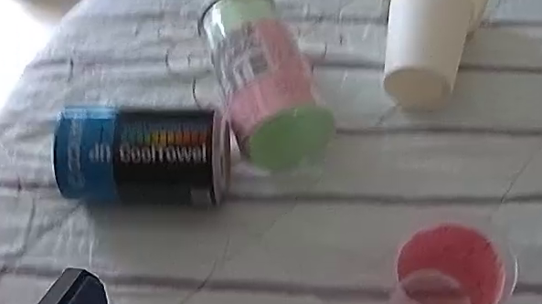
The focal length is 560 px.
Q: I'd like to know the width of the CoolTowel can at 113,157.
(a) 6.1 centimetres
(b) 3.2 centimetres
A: a
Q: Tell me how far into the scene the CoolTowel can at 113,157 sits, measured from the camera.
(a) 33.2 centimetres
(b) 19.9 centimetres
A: a
